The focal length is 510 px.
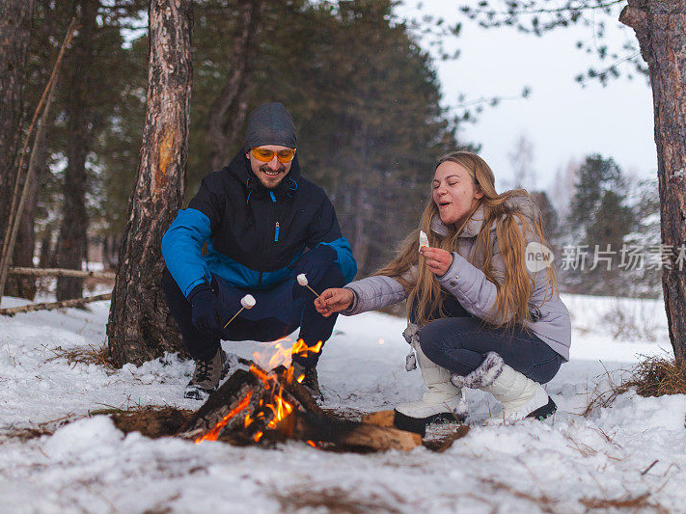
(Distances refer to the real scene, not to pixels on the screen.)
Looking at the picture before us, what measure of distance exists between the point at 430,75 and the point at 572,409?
611 inches

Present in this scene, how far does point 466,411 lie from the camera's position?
2846mm

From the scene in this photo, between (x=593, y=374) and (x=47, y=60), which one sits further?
(x=47, y=60)

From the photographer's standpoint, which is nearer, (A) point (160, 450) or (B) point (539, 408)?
(A) point (160, 450)

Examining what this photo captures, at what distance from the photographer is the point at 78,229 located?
26.1ft

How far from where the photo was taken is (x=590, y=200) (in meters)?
22.3

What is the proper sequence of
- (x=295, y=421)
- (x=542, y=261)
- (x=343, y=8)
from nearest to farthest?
(x=295, y=421) < (x=542, y=261) < (x=343, y=8)

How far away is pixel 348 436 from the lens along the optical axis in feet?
7.06

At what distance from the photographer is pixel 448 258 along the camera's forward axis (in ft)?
8.07

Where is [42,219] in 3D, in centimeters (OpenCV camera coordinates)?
(-862, -108, 1494)

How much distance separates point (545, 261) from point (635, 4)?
222 centimetres

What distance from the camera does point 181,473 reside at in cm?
171

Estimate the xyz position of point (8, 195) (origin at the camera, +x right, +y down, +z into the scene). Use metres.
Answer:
(-3.39, -0.63, 5.28)

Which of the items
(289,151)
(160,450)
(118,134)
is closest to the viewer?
(160,450)

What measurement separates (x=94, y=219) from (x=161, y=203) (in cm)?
1413

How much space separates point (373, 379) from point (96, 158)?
12.2 meters

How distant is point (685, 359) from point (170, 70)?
4127 millimetres

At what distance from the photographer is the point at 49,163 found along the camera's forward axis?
9.93 m

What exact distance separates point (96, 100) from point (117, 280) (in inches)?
243

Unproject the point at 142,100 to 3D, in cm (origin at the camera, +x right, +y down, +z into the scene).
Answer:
(-414, -323, 1068)

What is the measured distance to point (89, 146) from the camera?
834 centimetres

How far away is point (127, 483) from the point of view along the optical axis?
1645 millimetres
